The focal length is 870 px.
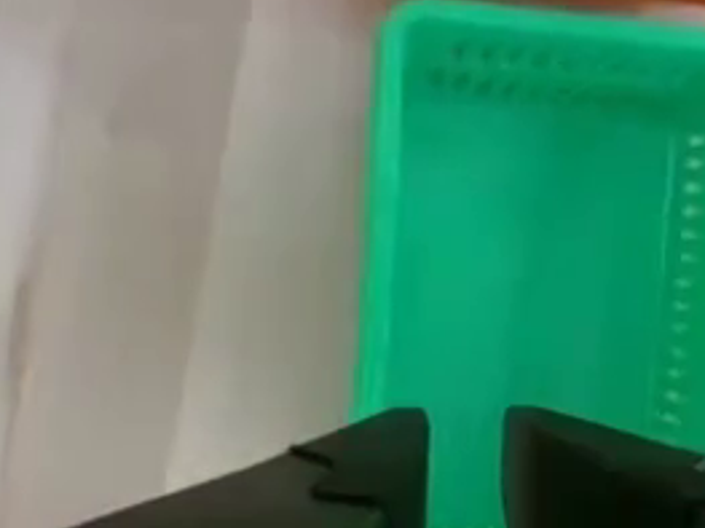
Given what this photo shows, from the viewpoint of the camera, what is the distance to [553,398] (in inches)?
10.21

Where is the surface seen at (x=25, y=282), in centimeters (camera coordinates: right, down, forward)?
(-9.0, 0.5, 24.4)

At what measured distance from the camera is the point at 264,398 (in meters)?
0.250

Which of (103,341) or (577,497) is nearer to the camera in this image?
(577,497)

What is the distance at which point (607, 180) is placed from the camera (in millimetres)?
262

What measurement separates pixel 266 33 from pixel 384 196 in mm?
86

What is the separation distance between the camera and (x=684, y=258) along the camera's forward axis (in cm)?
25.7

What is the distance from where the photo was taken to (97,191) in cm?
24.5

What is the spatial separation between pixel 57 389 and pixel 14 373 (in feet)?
0.041

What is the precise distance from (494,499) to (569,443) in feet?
0.607

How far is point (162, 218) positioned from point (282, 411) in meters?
0.065

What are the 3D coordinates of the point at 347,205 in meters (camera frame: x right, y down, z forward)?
(-0.001, -0.017, 0.255)

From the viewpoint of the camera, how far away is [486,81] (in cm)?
24.2

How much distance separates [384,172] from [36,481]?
136 millimetres

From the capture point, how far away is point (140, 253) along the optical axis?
246 millimetres

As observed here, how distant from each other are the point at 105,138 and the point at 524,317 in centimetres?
13.1

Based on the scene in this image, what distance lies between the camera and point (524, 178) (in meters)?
0.258

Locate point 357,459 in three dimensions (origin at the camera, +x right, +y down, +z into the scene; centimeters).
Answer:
(0.1, 1.7, 7.5)

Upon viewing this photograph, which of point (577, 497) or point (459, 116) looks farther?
point (459, 116)

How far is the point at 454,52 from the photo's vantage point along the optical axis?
0.215 metres
